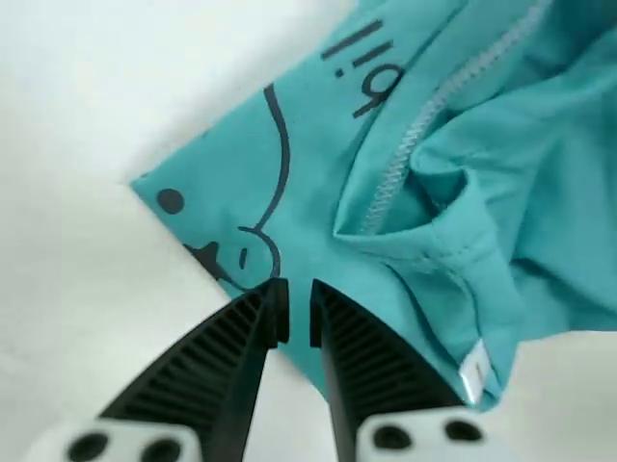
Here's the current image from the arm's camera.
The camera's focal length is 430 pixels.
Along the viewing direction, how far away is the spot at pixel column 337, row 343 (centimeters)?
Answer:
10.5 centimeters.
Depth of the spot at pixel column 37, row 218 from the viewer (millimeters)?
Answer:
175 millimeters.
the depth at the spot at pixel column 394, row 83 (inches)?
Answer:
6.1 inches.
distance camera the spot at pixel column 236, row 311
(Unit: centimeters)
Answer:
11.4 centimeters.
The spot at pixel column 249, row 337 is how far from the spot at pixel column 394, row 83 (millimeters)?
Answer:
104 millimeters.
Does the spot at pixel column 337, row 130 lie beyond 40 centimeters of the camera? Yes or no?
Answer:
No.
